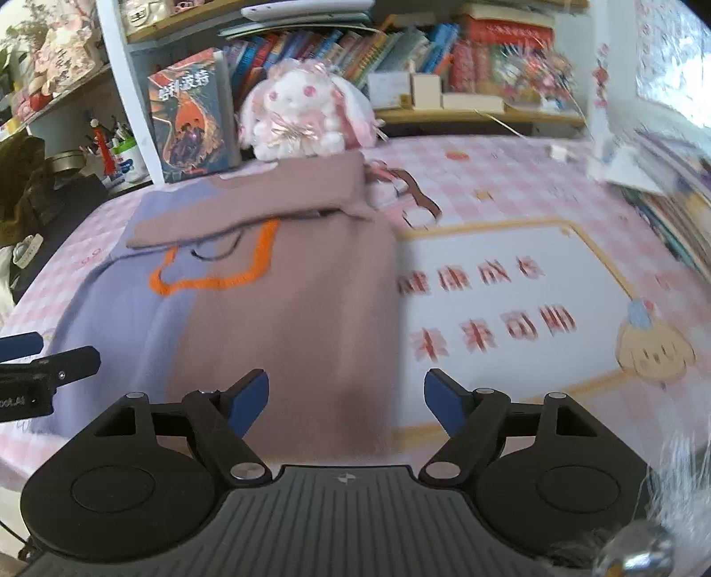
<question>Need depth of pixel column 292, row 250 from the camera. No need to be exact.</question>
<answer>0.31 m or so.</answer>
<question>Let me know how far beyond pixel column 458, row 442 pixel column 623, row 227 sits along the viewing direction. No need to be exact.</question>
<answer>It's 0.22 m deeper.</answer>
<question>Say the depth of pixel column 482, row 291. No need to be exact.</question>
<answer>Close to 0.25 m.</answer>
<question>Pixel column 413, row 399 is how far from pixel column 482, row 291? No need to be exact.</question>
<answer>About 0.11 m.</answer>
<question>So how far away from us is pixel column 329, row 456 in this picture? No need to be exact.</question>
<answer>Approximately 0.17 m.</answer>
